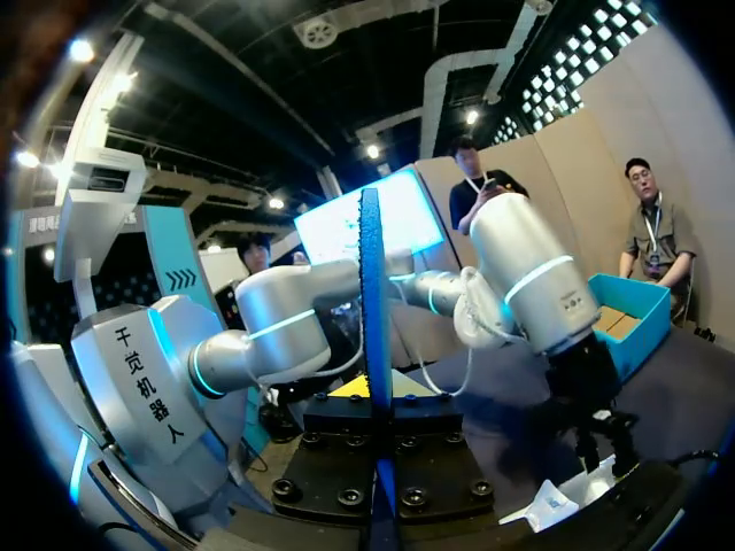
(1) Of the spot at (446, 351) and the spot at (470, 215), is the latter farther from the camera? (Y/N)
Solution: N.
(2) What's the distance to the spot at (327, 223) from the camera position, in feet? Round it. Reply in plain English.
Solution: 6 feet, roughly.
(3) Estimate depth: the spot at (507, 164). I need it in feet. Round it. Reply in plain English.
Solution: It's about 6 feet away.
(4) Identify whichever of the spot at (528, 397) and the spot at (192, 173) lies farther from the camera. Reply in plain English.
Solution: The spot at (192, 173) is further away.
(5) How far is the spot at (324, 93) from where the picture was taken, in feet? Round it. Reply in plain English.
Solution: 10 feet, roughly.
